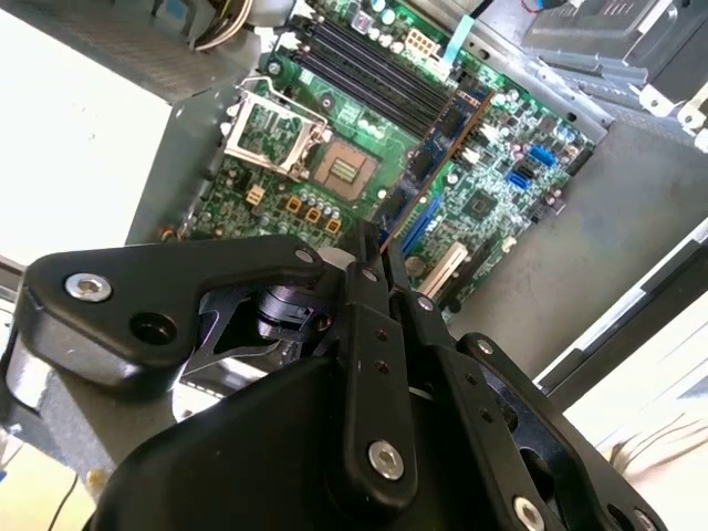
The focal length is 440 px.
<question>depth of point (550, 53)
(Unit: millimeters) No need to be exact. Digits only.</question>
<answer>262</answer>
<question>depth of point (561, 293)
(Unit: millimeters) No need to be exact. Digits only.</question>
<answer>303</answer>
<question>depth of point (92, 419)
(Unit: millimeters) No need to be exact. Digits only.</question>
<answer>63</answer>
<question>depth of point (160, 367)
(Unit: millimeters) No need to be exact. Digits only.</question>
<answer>66</answer>
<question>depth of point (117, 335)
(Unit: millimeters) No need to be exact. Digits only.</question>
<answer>65</answer>
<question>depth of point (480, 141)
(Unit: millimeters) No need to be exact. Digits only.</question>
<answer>317</answer>
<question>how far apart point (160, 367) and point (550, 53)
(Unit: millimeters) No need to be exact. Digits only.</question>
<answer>285</answer>
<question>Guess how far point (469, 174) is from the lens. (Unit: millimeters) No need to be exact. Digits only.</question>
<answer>346</answer>
